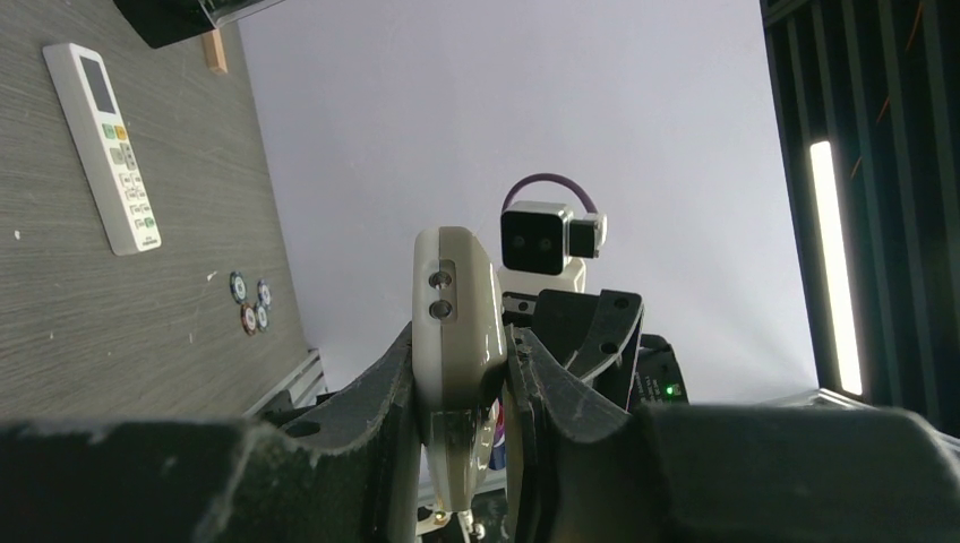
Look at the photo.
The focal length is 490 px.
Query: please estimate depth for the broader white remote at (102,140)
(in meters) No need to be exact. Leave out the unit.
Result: 0.35
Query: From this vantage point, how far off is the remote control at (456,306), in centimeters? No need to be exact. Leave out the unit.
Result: 11
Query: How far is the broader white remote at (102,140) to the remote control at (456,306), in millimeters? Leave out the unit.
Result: 371
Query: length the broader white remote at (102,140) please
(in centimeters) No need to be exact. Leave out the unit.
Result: 15
